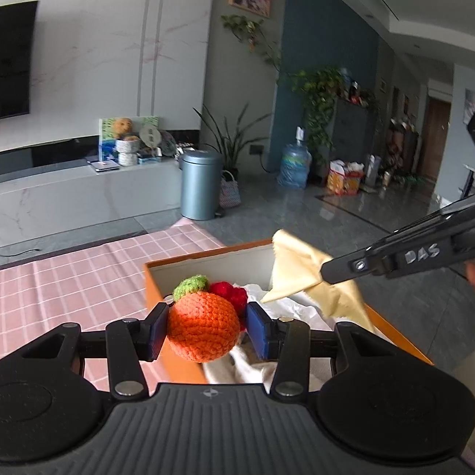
How wide is the orange crocheted fruit at x=204, y=322 where the fingers would close on it? Measure in millimetres. Digits only. -> 35
